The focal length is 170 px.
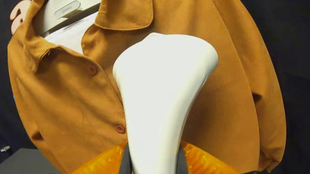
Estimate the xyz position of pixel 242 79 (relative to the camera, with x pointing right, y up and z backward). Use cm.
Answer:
(11.0, 0.9, -19.3)

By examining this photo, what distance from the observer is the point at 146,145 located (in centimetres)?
11.6

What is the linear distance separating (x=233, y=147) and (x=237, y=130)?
0.032 meters

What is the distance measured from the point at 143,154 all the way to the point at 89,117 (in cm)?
14.6

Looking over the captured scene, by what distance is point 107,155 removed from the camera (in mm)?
115

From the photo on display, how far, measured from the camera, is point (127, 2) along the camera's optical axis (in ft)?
0.563

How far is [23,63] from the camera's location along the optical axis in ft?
0.758

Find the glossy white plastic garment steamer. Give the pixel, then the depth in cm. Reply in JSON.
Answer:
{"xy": [158, 104], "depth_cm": 12.2}

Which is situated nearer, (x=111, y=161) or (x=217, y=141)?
(x=111, y=161)

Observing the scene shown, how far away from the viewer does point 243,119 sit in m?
0.202

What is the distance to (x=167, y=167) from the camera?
110 millimetres

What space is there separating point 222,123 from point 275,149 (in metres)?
0.151

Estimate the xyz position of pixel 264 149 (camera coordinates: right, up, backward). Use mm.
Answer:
(190, -134, -230)

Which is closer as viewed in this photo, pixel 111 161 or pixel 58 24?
pixel 111 161

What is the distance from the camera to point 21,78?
0.236 meters

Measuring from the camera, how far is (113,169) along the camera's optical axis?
97mm

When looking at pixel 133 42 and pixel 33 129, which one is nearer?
pixel 133 42

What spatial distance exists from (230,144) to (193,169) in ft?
0.471
